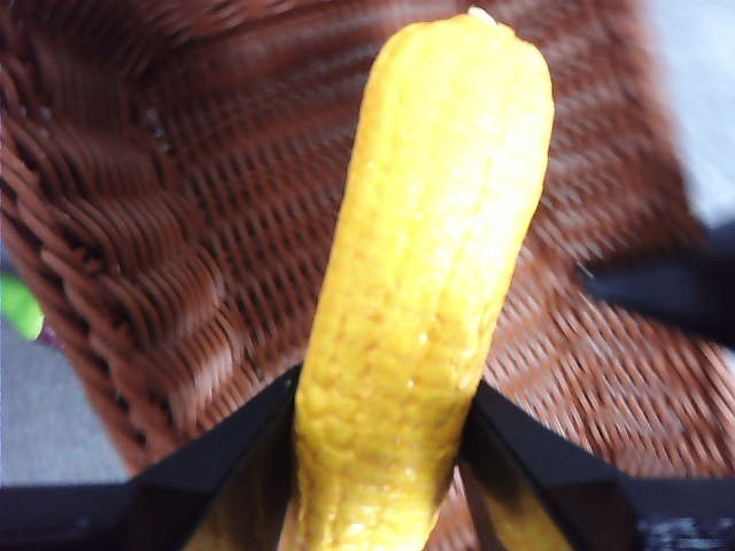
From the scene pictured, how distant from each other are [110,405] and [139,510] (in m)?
0.11

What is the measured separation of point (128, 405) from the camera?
0.17 meters

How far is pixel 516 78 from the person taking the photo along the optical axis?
0.334 ft

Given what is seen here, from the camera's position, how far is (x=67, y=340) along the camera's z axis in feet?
0.54

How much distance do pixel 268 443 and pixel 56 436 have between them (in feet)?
0.61

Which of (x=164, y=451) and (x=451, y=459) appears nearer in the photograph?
(x=164, y=451)

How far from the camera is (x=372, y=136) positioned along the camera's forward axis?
105mm

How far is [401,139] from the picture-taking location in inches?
4.00

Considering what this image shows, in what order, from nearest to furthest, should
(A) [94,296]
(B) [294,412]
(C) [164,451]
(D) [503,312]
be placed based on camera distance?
1. (C) [164,451]
2. (B) [294,412]
3. (A) [94,296]
4. (D) [503,312]

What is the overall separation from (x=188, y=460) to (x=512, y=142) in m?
0.08

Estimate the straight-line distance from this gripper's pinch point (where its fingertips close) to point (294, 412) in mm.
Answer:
24

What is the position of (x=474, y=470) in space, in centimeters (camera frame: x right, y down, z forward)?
(2.2, 4.2, 11.4)

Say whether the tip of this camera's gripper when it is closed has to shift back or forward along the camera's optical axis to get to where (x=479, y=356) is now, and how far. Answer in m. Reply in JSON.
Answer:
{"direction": "back", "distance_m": 0.020}

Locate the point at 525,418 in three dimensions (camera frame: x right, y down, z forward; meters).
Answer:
(0.030, 0.028, 0.104)

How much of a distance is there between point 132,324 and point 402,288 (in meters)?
0.12

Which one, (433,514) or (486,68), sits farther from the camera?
(433,514)

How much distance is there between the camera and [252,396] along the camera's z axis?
11.0 centimetres

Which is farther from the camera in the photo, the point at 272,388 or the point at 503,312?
the point at 503,312

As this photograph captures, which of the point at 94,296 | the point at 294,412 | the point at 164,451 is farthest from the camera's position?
the point at 94,296

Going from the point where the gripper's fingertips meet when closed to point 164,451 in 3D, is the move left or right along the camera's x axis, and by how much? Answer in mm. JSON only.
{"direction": "left", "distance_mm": 35}

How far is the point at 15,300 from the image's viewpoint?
0.749ft

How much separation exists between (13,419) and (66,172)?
0.12 meters

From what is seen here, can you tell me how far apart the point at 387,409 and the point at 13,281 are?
0.20 m

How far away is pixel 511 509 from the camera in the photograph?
10.2cm

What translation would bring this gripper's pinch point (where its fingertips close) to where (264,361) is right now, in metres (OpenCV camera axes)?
(-0.051, 0.012, 0.107)

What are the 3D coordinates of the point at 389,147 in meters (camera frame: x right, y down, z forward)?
(0.003, -0.025, 0.102)

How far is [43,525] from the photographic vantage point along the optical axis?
0.173ft
